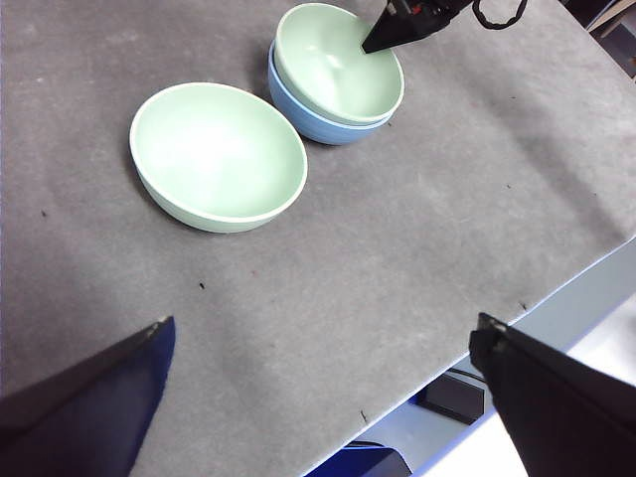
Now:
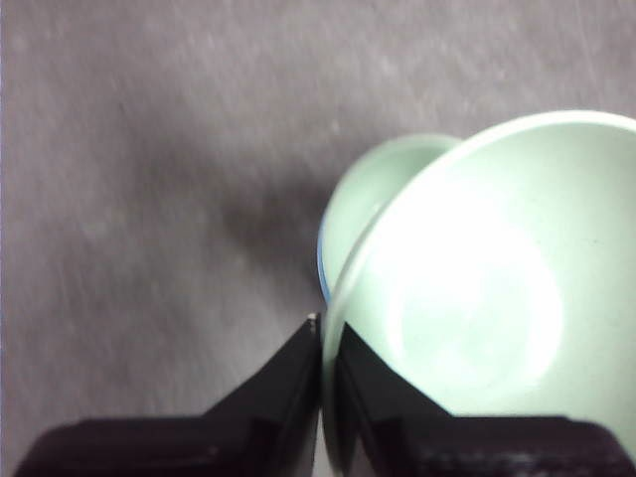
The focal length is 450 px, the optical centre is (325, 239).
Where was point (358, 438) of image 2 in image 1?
on the gripper
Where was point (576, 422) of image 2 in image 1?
on the gripper
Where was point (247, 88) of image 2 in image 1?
out of view
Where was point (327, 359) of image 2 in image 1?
on the gripper
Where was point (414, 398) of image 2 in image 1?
on the gripper
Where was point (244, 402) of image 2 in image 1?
on the gripper
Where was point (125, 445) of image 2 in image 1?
on the gripper
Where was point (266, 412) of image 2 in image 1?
on the gripper
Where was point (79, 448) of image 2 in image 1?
on the gripper
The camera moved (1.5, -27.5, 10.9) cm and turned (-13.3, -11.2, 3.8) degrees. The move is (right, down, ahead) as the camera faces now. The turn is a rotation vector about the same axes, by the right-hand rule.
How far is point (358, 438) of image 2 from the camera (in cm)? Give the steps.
Same point in image 1: it moves with the camera, so can't triangulate
Depth by eye ≈ 8.4 cm
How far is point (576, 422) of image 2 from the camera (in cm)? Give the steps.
Same point in image 1: it moves with the camera, so can't triangulate
Depth by eye ≈ 5.7 cm
